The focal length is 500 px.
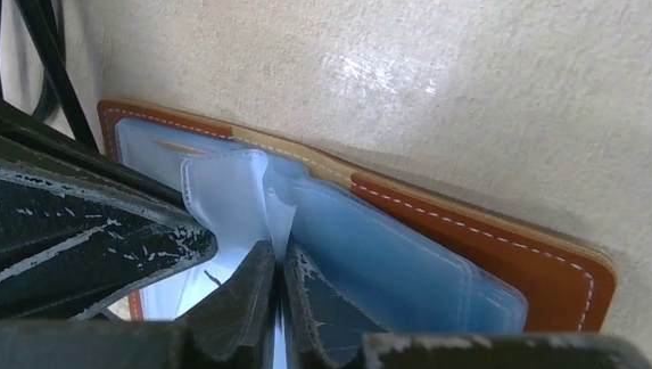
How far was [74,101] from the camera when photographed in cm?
16.6

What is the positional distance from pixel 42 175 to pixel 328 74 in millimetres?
72

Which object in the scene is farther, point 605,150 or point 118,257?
point 118,257

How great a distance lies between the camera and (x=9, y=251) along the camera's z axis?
116 millimetres

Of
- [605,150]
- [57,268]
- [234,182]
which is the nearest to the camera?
[605,150]

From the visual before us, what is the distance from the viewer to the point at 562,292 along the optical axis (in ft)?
0.366

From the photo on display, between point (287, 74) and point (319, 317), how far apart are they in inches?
2.64

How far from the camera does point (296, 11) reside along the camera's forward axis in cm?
11.9

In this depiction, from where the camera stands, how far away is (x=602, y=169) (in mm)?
101

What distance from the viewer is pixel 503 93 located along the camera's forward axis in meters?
0.104

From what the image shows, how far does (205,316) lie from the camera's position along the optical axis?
8.5 centimetres

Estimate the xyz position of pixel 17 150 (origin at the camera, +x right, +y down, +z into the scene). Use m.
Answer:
(-0.072, -0.008, 0.110)

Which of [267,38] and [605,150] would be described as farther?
[267,38]

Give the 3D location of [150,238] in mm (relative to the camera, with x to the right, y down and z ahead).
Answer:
(-49, 15, 135)

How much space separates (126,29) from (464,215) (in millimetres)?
116

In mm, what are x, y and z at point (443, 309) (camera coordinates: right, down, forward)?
(28, 30, 123)

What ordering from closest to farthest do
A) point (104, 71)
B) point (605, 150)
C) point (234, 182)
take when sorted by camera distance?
point (605, 150)
point (234, 182)
point (104, 71)

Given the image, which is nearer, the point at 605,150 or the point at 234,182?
the point at 605,150

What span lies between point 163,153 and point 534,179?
11.1cm

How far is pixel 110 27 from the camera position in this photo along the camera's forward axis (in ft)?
0.508

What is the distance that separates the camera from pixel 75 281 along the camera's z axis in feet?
0.420

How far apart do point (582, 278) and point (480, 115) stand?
0.040m

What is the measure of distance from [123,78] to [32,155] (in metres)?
0.057
